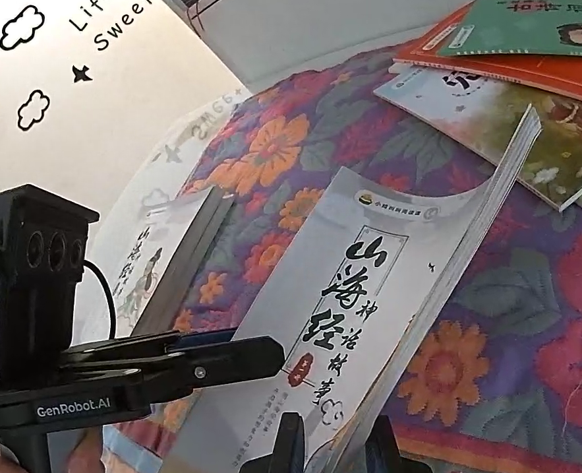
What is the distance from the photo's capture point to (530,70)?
0.823 ft

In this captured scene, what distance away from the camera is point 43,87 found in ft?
4.630

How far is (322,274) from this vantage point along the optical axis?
22.2cm

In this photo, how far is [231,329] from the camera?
0.724 ft

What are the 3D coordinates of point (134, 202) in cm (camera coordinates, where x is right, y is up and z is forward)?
(-29.1, 7.2, 72.4)

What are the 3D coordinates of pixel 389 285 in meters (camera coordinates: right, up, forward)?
(0.049, -0.024, 0.199)

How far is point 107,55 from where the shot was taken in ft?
5.244

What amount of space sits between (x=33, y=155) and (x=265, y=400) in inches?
65.00

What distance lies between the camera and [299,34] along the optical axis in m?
0.586

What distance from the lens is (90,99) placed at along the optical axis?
1555mm

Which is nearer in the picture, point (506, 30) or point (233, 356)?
point (233, 356)

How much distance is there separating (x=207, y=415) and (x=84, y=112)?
1.713 m

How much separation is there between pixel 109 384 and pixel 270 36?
0.611 m

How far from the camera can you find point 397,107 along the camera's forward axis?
0.357m

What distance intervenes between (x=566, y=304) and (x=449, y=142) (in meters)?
0.161

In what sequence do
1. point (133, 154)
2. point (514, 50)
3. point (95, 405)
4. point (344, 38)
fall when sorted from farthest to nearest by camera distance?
point (133, 154) > point (344, 38) > point (514, 50) > point (95, 405)

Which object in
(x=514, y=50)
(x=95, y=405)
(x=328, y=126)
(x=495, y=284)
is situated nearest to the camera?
(x=95, y=405)

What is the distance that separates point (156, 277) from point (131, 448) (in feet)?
0.517

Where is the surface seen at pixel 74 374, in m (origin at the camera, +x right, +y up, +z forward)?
(-0.091, -0.051, 0.143)

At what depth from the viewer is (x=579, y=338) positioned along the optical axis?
149 millimetres

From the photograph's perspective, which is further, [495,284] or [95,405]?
[495,284]

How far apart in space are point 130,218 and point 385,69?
0.488m

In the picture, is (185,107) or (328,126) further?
(185,107)
